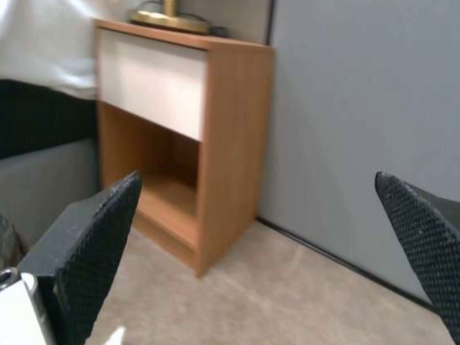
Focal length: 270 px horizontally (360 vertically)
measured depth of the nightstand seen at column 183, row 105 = 57.7 centimeters
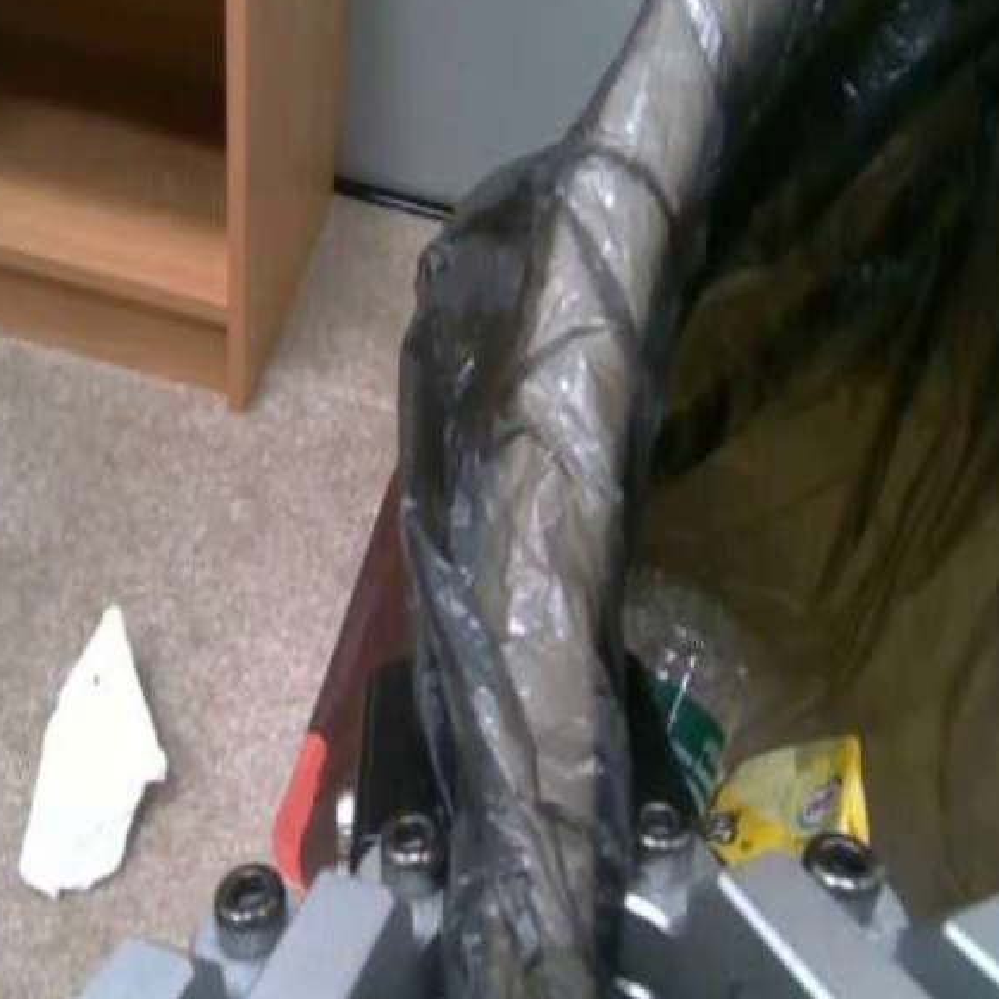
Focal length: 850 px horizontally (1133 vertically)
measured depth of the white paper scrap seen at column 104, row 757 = 45.9 centimeters
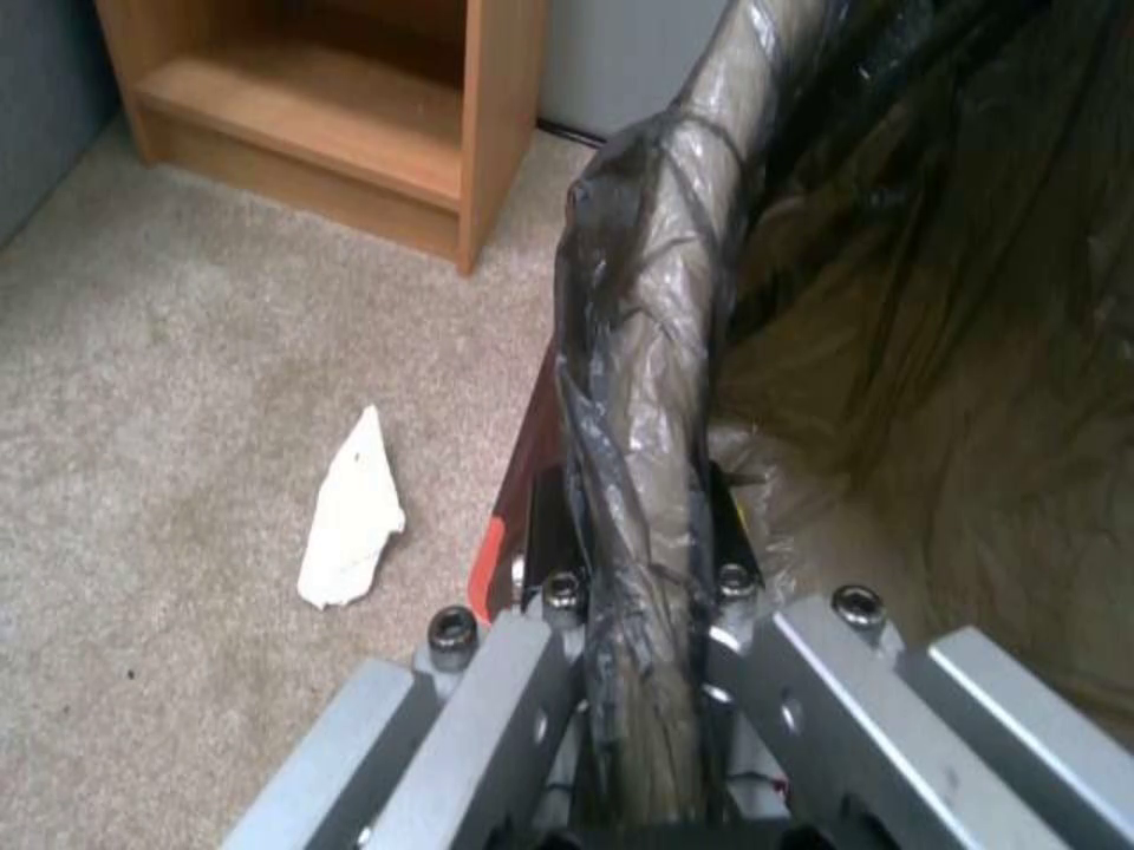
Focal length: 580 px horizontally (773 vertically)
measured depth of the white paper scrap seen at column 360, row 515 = 44.1 centimeters
